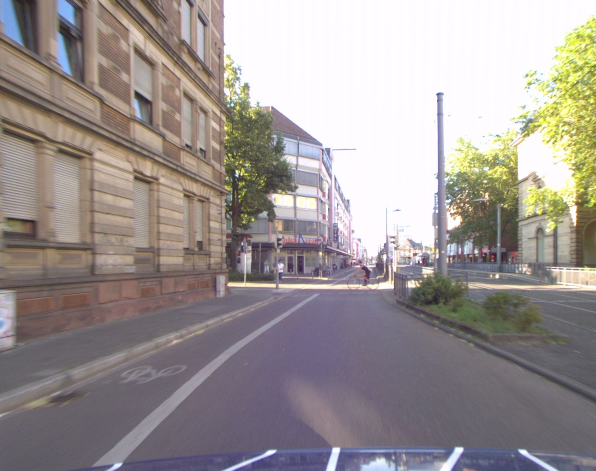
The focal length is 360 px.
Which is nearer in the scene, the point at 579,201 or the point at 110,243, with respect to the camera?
the point at 110,243

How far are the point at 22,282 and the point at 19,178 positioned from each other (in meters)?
2.10

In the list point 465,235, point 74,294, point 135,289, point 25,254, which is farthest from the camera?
point 465,235

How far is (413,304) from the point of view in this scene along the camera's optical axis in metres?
10.3

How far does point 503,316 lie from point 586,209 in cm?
2389

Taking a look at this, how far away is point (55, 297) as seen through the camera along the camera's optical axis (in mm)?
8231

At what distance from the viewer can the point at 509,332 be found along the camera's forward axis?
268 inches

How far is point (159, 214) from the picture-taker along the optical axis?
40.1 feet

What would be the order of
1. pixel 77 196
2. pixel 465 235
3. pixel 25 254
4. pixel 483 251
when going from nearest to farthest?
pixel 25 254 < pixel 77 196 < pixel 465 235 < pixel 483 251

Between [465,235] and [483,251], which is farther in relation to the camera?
[483,251]

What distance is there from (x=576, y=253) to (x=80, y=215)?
1394 inches

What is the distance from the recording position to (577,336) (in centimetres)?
707

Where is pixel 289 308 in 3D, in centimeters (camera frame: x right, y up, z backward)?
(-21, -270, -1334)

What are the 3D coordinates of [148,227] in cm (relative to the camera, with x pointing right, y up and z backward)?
(-457, 20, -1205)

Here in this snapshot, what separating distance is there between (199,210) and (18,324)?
8.64 metres

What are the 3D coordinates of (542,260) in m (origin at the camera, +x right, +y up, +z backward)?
(26.14, -2.58, -35.86)

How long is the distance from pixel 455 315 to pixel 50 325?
8.85m

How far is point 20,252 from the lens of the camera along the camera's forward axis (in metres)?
7.64

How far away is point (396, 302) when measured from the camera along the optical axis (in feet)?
47.3

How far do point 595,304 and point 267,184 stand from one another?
2510 cm

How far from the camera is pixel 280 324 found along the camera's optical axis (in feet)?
32.4

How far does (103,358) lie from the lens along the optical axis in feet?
21.5

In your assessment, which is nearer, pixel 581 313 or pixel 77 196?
pixel 77 196
